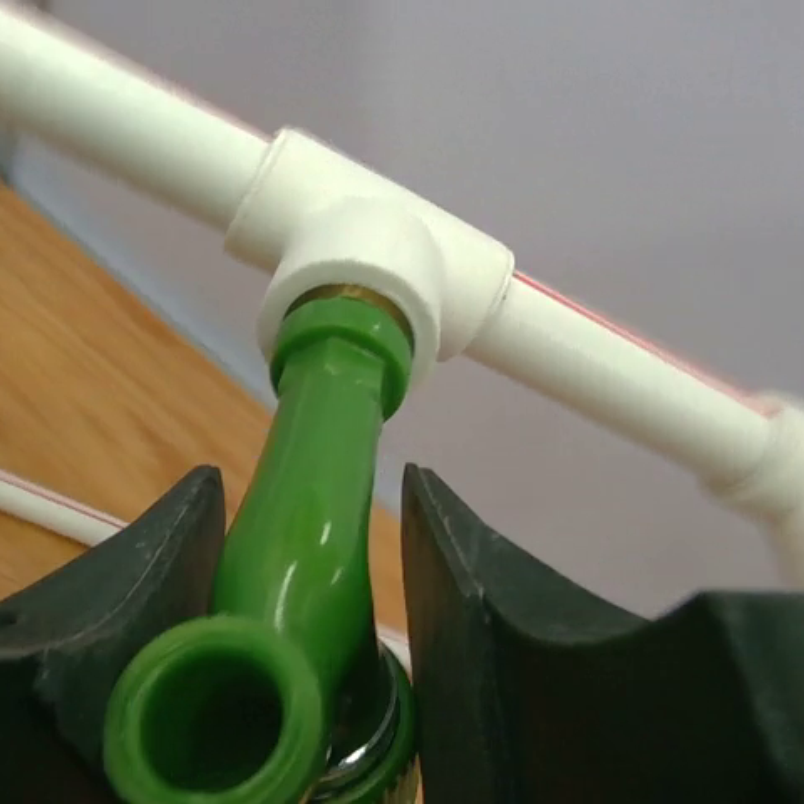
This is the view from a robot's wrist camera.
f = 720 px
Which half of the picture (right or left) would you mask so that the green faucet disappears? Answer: Left
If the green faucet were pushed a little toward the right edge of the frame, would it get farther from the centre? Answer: No
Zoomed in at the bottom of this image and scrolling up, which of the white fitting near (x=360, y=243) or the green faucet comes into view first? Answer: The green faucet
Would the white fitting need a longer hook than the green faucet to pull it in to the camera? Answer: Yes
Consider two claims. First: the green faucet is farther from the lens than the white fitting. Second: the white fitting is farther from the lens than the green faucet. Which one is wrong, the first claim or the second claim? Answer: The first claim
